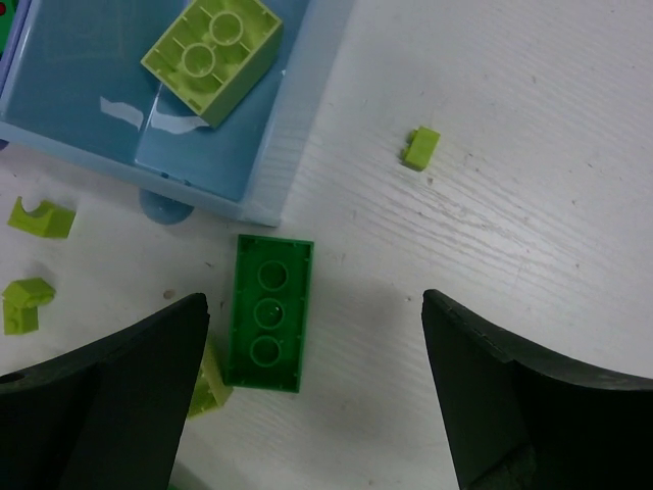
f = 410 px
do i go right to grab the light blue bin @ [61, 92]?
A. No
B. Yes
A
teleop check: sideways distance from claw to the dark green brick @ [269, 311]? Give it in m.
left: 0.020 m
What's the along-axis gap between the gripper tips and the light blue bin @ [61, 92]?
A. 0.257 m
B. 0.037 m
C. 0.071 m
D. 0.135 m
B
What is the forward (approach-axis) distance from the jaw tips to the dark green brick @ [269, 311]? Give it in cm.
0.8 cm
